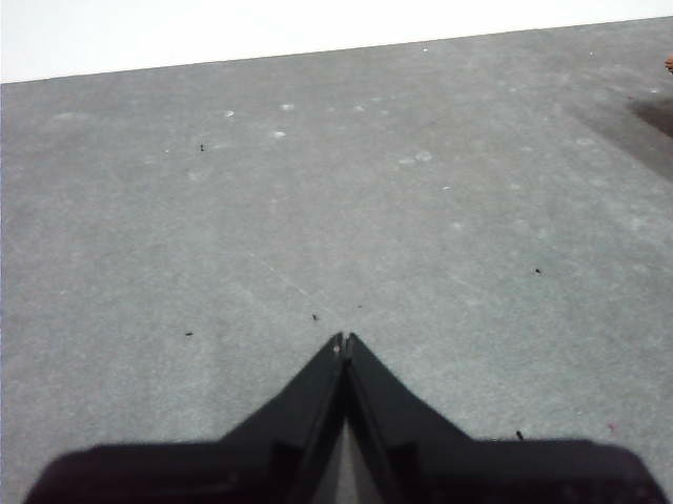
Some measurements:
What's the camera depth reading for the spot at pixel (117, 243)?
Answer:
0.347m.
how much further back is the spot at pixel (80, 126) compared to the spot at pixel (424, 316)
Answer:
0.234m.
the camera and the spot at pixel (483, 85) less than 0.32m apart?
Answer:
No.
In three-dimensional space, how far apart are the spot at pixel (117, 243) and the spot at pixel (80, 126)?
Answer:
0.242m.
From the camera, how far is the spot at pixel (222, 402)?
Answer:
0.239m.
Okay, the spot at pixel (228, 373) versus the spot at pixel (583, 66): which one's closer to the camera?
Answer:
The spot at pixel (228, 373).
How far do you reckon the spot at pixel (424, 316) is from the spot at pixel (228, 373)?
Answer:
0.115m.
